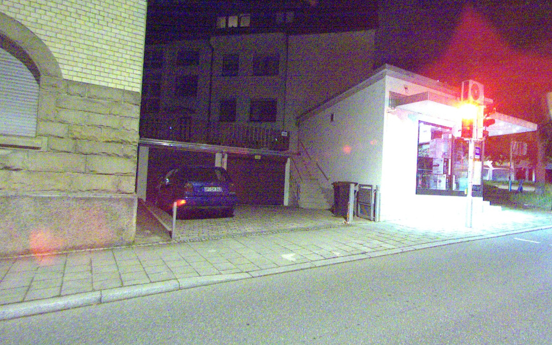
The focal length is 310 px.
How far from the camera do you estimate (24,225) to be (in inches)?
191

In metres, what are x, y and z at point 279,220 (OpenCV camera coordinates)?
(0.08, 1.20, 8.16)

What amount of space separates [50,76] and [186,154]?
7.48m

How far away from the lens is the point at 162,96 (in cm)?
1962

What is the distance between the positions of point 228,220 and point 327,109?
272 inches

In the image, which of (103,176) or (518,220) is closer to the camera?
(103,176)

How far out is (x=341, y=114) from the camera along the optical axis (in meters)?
11.5

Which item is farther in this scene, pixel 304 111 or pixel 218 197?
pixel 304 111

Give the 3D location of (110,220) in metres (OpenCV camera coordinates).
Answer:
(-2.86, 0.81, 5.45)

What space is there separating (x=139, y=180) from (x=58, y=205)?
697 centimetres

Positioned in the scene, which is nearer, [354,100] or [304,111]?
[354,100]

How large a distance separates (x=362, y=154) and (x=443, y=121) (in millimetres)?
3075

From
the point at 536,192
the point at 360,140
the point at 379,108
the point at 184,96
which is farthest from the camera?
the point at 184,96

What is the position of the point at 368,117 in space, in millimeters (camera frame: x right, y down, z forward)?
(2844, -1642, 9652)

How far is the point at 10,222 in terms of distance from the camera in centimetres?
476

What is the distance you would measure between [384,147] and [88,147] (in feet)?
23.9

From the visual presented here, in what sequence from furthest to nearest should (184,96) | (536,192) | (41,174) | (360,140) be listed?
(184,96)
(536,192)
(360,140)
(41,174)

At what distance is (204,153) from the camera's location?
41.8ft

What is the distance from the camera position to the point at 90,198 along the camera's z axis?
528cm

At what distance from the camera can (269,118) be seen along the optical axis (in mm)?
18561

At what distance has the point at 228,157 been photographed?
42.6 ft

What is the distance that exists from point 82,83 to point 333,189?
7207mm

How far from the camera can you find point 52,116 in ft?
16.6
